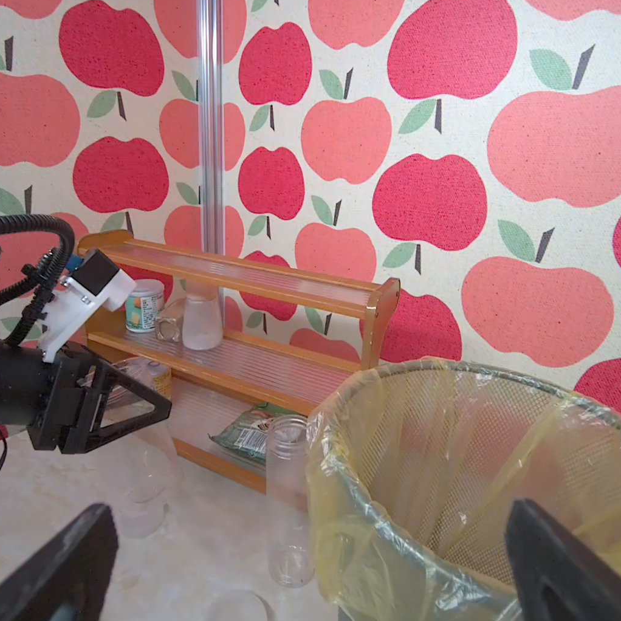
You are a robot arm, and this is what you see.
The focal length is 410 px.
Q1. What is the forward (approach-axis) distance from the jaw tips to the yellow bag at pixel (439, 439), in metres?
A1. 0.239

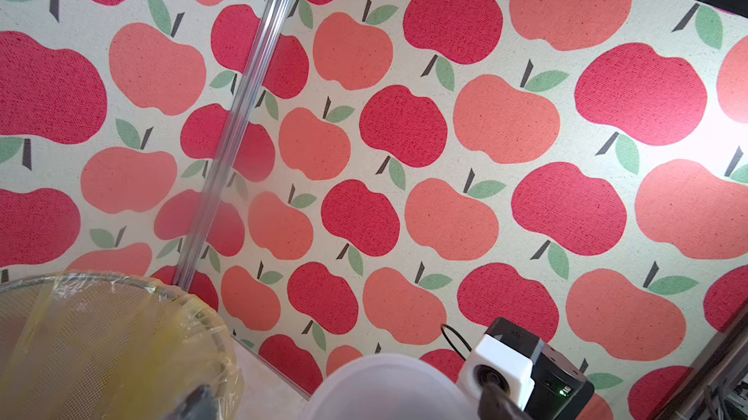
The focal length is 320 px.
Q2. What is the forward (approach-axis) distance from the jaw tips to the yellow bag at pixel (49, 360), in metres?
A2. 0.184

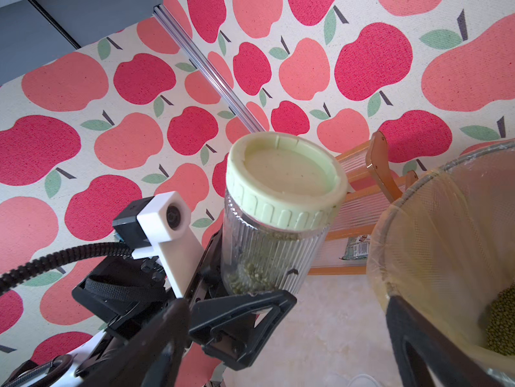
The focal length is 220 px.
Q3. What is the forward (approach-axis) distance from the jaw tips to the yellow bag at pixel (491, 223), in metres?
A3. 0.191

